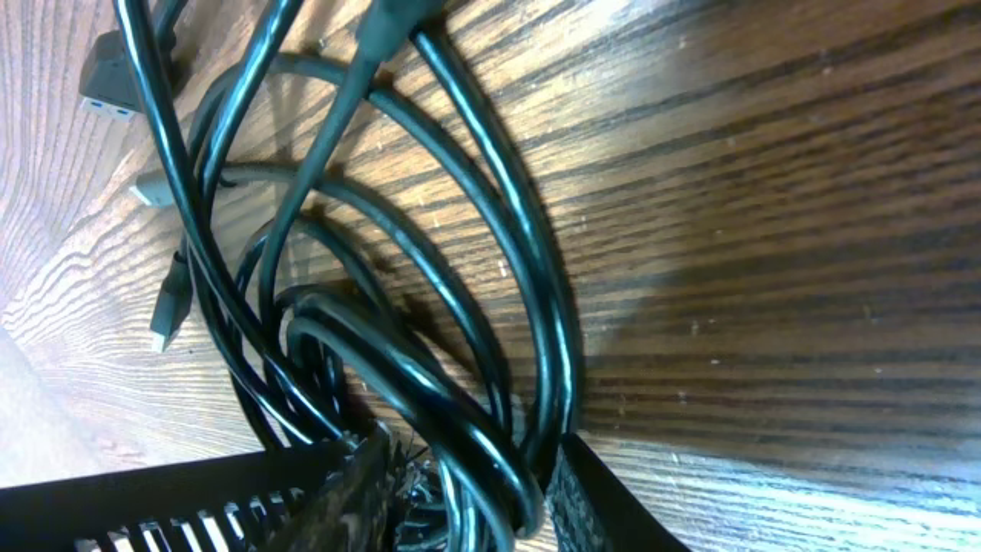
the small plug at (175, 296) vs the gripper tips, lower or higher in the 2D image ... higher
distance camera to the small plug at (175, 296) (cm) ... 17.8
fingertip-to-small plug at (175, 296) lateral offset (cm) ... left: 11.3
